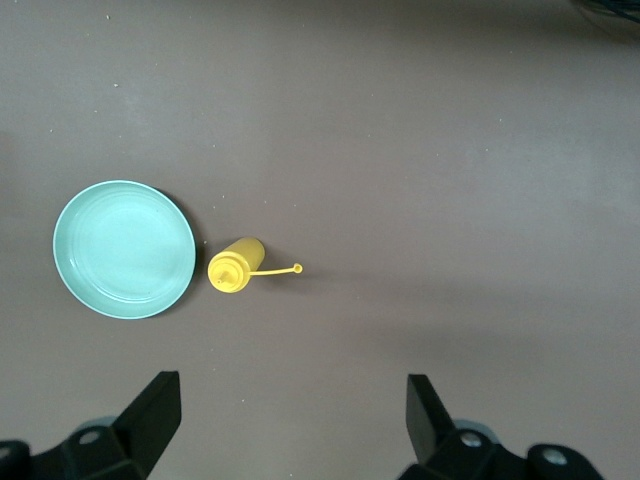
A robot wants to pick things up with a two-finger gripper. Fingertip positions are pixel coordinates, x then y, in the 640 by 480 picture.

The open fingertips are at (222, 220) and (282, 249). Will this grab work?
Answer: No

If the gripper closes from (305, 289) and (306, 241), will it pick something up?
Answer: No

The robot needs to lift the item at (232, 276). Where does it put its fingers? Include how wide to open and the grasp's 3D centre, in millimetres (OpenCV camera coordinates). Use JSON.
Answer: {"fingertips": [[232, 247], [235, 297]], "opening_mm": 58, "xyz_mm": [-99, 35, 434]}

